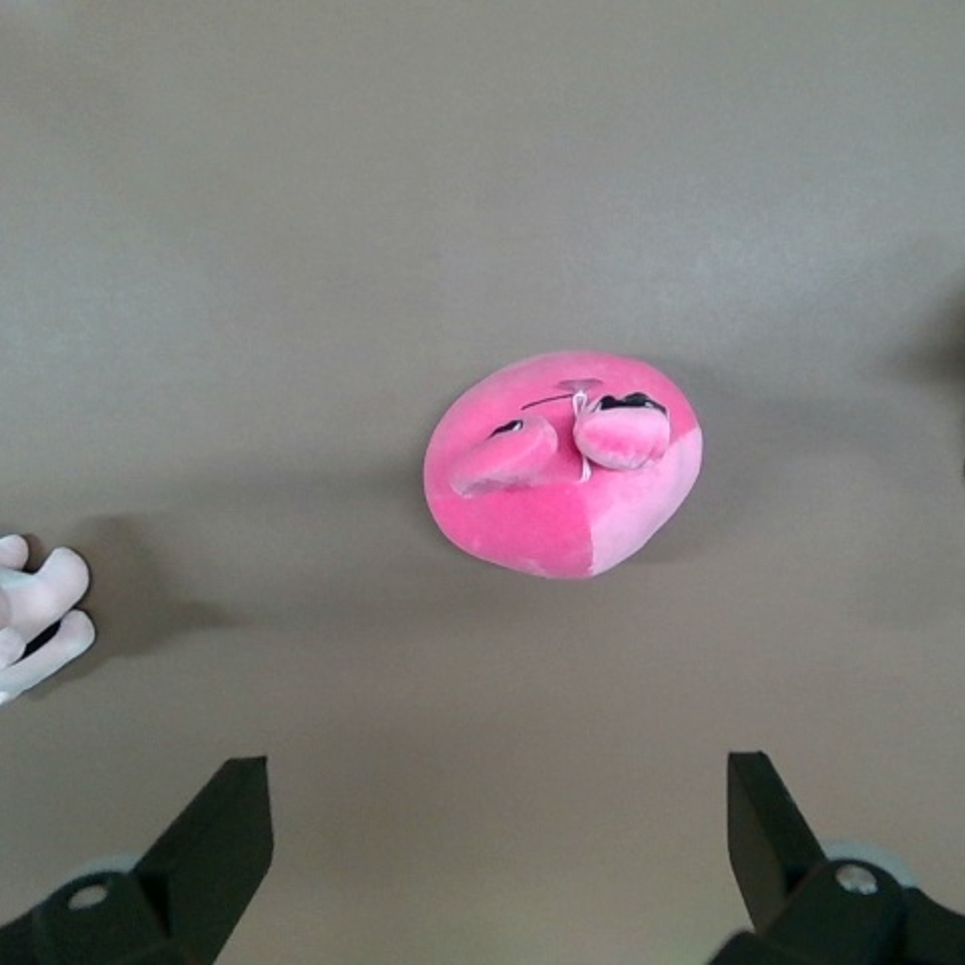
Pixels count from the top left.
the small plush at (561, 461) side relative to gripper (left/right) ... right
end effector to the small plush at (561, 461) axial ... 29.0 cm
